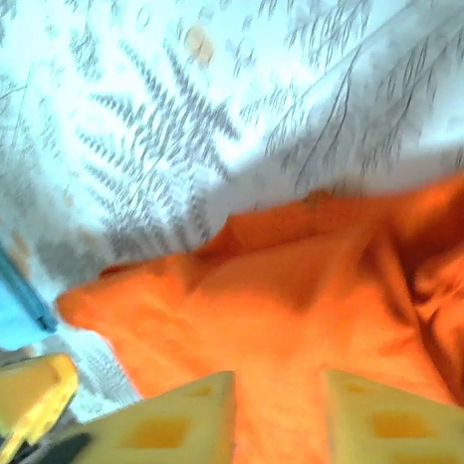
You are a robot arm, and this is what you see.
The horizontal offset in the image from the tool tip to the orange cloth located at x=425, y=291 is 5 centimeters right.
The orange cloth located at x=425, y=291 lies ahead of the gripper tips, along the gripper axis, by 3 centimeters.
